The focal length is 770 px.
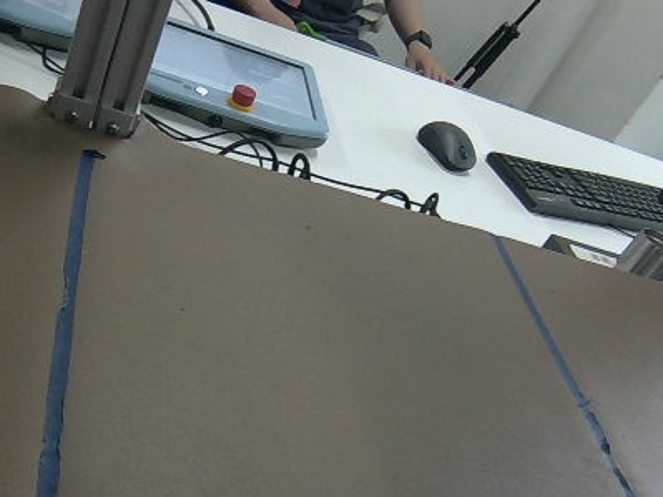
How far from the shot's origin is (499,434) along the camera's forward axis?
541 mm

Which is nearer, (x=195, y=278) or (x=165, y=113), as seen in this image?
(x=195, y=278)

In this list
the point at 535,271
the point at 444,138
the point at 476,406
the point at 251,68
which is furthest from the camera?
the point at 444,138

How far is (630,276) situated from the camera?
0.855 meters

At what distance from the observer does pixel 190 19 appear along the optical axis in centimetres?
116.7

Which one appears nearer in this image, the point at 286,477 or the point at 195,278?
the point at 286,477

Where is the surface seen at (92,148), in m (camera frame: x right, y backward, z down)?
(-0.187, -0.597, -0.078)

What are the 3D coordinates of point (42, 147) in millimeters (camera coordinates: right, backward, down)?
(-218, -571, -77)

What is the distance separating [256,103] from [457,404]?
55.0cm

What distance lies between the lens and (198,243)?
0.564 m

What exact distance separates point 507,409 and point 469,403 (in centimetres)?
3.3

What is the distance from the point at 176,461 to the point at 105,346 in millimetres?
86

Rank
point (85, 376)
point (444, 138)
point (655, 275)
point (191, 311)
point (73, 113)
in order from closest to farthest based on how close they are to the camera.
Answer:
point (85, 376)
point (191, 311)
point (73, 113)
point (655, 275)
point (444, 138)

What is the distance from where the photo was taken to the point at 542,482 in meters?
0.521

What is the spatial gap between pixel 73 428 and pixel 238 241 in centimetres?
23.2

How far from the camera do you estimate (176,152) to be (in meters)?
0.649

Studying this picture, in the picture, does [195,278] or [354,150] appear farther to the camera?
[354,150]

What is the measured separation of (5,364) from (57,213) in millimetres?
148

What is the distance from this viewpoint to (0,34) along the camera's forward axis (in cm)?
89.8

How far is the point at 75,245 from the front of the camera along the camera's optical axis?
1.646 feet

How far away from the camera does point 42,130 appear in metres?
0.589

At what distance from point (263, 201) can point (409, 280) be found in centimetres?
13.8

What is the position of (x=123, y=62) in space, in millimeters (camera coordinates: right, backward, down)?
(-156, -580, -140)
